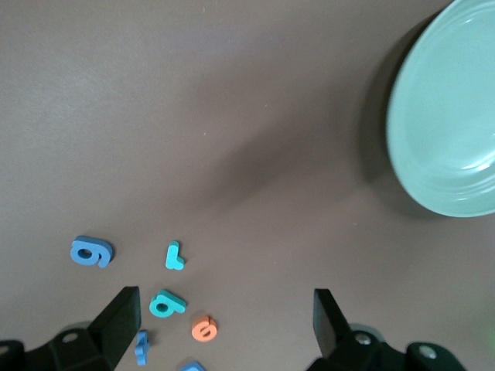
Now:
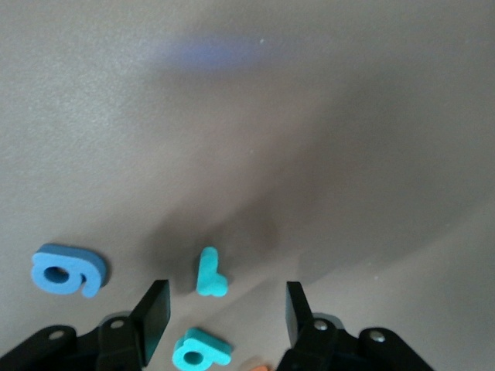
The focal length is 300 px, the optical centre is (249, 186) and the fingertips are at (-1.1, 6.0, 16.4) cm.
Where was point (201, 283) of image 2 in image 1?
[168, 262]
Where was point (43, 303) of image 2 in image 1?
[75, 270]
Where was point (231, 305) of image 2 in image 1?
[187, 276]
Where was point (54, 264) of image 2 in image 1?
[84, 247]
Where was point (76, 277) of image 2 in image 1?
[96, 255]
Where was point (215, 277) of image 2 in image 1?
[176, 258]
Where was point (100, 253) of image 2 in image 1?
[110, 241]
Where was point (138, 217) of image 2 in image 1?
[135, 215]
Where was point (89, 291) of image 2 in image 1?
[102, 263]
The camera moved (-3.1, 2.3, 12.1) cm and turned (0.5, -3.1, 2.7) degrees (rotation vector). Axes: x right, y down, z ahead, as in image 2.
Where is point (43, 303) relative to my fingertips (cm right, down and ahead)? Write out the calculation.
Match in image 1: (75, 270)
Lens distortion: small
Corrected for the turn = (75, 270) rotated by (-0.5, 3.1, -2.7) degrees = (100, 278)
Shift in x = 100 − 43 = 57 px
Pixels from centre = 100 − 249 = -149 px
Depth = (focal length × move right − pixels from centre × move ahead) / shift = (300 × (-3.1) − (-149) × 12.1) / 57 = (-930 − (-1802.9)) / 57 = 872.9 / 57 = 15.3 cm
Right of the camera = (x − centre x) × depth / focal length = (43 − 249) × 15.3 / 300 = -10.5 cm
Down from the camera = (y − centre y) × depth / focal length = (303 − 186) × 15.3 / 300 = 6.0 cm
Offset = (right, down, depth) − fingertips = (-10.5, 6.0, 15.3) − (-1.1, 6.0, 16.4) = (-9.4, 0.0, -1.1) cm
If I closed now, would that point be between the fingertips? no
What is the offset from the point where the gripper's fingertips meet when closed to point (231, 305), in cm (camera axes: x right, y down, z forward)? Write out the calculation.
Match in image 1: (187, 276)
Lens distortion: small
Corrected for the turn = (187, 276) rotated by (-0.5, 3.1, -2.7) degrees = (208, 280)
Shift in y = 280 − 305 = -25 px
Pixels from centre = 280 − 186 = 94 px
Depth = (focal length × move down − pixels from centre × move ahead) / shift = (300 × 2.3 − 94 × 12.1) / (-25) = (690 − 1137.4) / (-25) = -447.4 / (-25) = 17.9 cm
Right of the camera = (x − centre x) × depth / focal length = (231 − 249) × 17.9 / 300 = -1.1 cm
Down from the camera = (y − centre y) × depth / focal length = (305 − 186) × 17.9 / 300 = 7.1 cm
Offset = (right, down, depth) − fingertips = (-1.1, 7.1, 17.9) − (-1.1, 6.0, 16.4) = (0.0, 1.1, 1.5) cm
If I closed now, would that point be between the fingertips? maybe
